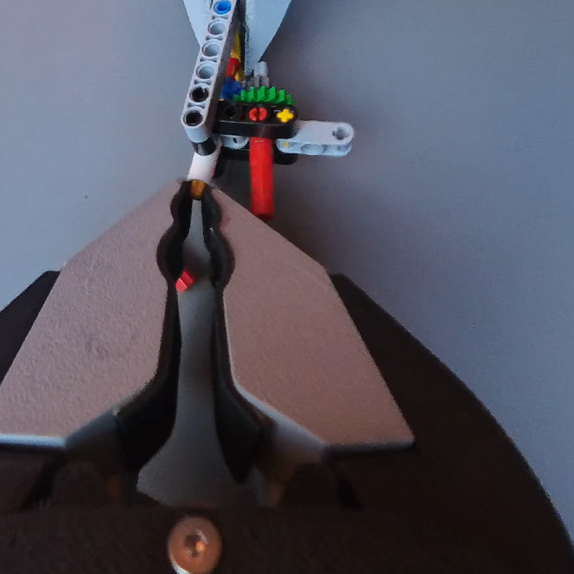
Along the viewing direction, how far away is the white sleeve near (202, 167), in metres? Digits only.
0.134

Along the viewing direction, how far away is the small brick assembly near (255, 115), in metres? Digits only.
0.129

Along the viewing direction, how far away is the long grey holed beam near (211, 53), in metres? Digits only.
0.128

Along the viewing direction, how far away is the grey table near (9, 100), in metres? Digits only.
0.139

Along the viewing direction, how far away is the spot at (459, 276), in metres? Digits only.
0.183

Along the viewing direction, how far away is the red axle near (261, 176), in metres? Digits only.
0.134

